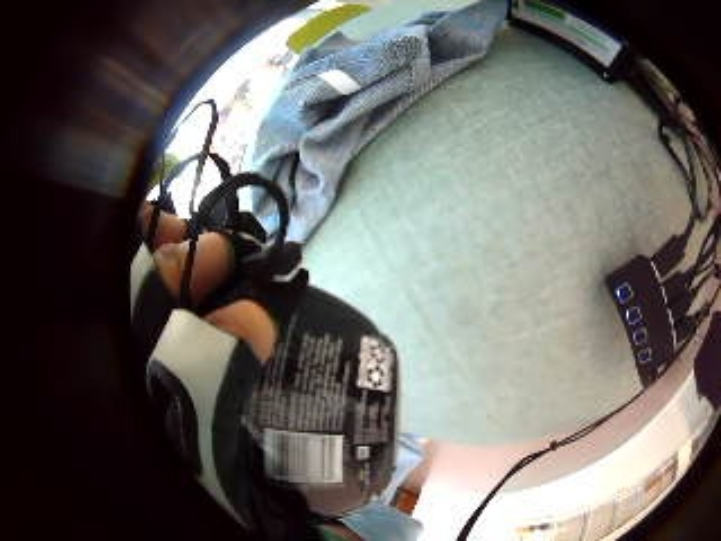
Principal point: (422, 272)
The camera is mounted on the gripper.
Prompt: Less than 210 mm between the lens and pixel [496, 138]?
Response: Yes

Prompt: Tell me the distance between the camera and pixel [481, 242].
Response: Depth: 122 mm.

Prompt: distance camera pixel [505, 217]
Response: Maybe 111 mm.

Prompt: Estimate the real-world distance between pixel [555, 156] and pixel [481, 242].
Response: roughly 82 mm

